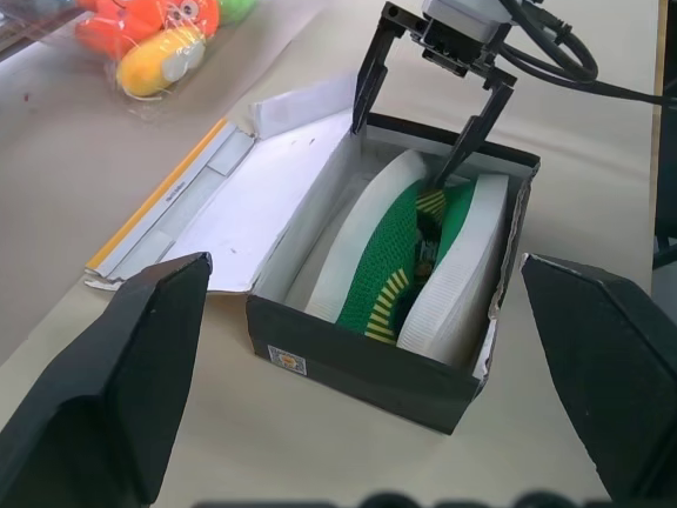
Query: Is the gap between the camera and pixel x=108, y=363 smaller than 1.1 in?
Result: no
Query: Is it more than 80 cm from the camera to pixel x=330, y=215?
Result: no
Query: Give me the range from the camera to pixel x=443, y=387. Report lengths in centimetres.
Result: about 21.8 cm
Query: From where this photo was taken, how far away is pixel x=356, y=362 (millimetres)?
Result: about 236 mm
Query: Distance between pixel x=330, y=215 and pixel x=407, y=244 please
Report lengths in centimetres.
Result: about 7.1 cm
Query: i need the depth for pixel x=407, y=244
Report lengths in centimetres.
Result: about 28.1 cm
